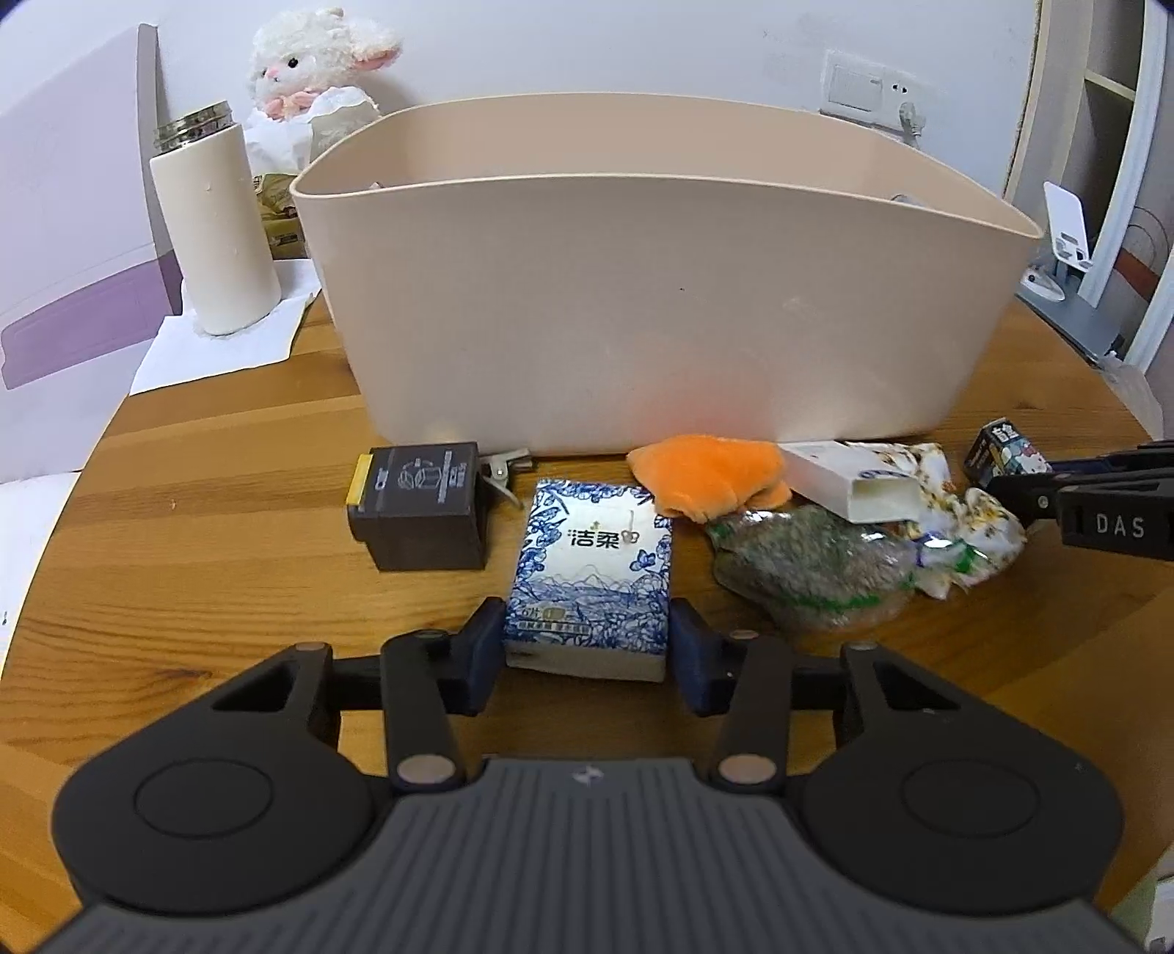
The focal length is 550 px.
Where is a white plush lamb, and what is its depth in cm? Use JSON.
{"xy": [307, 51], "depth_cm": 32.9}
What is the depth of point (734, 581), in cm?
15.9
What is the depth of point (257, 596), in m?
0.17
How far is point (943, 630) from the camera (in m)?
0.17
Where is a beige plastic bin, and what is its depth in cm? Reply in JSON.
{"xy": [556, 273], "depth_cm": 14.8}
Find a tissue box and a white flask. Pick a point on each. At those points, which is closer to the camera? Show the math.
Tissue box: pixel (588, 597), depth ≈ 14.5 cm
White flask: pixel (202, 173), depth ≈ 22.3 cm
Comparison: 14.5 < 22.3
Closer: tissue box
